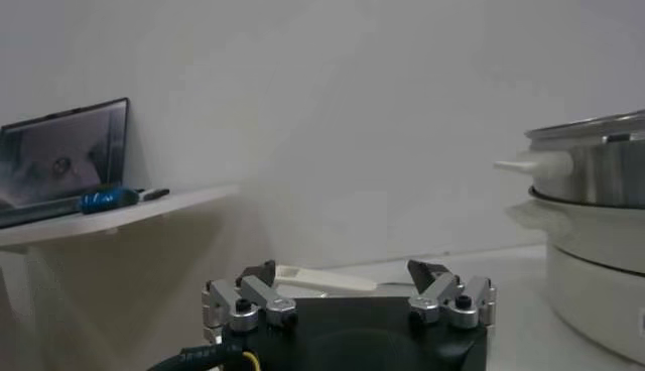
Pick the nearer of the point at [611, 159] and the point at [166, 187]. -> The point at [611, 159].
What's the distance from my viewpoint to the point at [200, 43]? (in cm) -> 68.9 centimeters.
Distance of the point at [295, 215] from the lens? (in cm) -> 69.7 centimeters.
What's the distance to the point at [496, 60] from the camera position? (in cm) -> 60.5 centimeters.
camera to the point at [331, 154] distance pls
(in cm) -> 67.1 centimeters.
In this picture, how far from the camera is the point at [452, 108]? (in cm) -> 62.6 centimeters.
